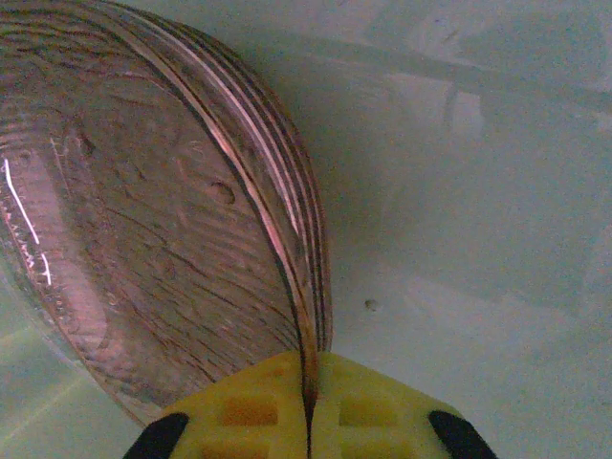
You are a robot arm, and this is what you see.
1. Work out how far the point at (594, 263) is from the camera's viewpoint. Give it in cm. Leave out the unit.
9.3
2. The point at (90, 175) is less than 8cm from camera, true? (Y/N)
N
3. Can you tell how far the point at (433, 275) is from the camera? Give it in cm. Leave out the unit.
11.3
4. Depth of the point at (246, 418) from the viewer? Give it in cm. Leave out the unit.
7.1
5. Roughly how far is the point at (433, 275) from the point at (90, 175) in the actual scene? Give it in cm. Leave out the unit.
12.9
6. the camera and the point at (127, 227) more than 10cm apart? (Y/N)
Y
